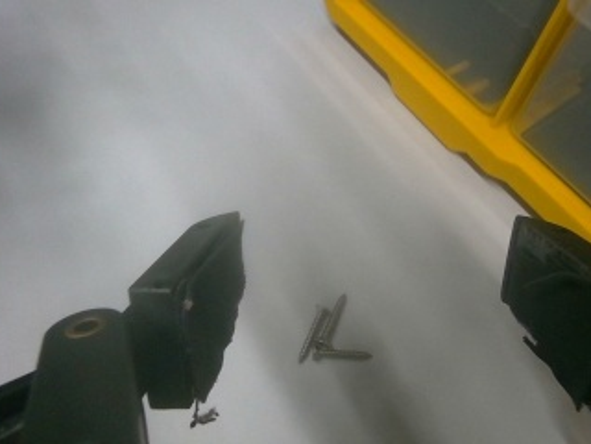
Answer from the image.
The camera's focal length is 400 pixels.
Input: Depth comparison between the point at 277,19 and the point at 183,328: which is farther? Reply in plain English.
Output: It's the point at 277,19.
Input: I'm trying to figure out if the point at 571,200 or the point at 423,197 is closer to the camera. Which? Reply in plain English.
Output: It looks like the point at 571,200 is nearer.
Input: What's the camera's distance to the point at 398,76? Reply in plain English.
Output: Roughly 216 mm from the viewpoint.
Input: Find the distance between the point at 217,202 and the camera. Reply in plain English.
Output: Roughly 203 mm.
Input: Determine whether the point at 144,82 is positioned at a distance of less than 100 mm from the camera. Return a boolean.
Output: False
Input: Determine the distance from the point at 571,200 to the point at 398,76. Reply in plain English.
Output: Around 109 mm, point to point.
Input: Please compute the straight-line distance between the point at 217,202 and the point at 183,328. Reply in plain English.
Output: My estimate is 138 mm.
